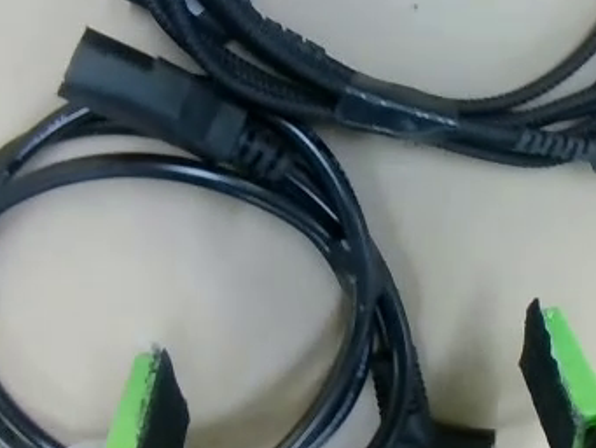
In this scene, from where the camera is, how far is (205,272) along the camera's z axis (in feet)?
0.621

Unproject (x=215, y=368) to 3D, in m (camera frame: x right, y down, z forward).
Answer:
(-0.027, 0.046, 0.201)

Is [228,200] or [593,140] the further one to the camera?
[228,200]

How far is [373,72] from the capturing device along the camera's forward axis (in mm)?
166

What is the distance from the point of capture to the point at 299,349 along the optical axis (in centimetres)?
19.6

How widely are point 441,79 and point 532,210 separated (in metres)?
0.047

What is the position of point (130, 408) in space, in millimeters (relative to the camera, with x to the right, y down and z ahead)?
(-33, 36, 119)

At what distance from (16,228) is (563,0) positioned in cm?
17.7

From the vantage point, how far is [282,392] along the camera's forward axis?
0.663 ft

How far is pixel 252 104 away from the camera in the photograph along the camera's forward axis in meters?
0.154

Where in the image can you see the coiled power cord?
(236,139)

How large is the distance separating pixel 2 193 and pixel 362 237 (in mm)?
106

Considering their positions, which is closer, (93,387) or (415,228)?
(415,228)

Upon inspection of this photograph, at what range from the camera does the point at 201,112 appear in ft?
0.478

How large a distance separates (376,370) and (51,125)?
117mm

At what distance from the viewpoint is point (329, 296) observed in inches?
7.43

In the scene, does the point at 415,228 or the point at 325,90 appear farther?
the point at 415,228

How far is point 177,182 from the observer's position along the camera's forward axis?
171 millimetres
